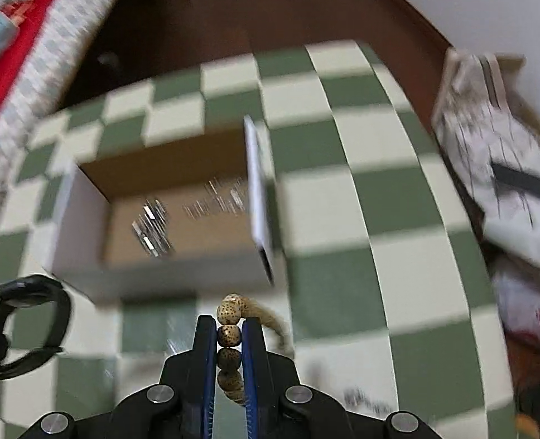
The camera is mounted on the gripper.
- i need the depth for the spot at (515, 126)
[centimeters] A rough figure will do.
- About 66 centimeters.
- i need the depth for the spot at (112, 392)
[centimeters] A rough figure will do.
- About 25 centimeters.
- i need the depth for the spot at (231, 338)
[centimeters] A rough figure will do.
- About 11 centimeters.
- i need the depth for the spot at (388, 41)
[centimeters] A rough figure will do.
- About 120 centimeters.
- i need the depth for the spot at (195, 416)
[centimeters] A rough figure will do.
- About 7 centimeters.
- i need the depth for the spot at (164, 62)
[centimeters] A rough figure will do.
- About 131 centimeters.
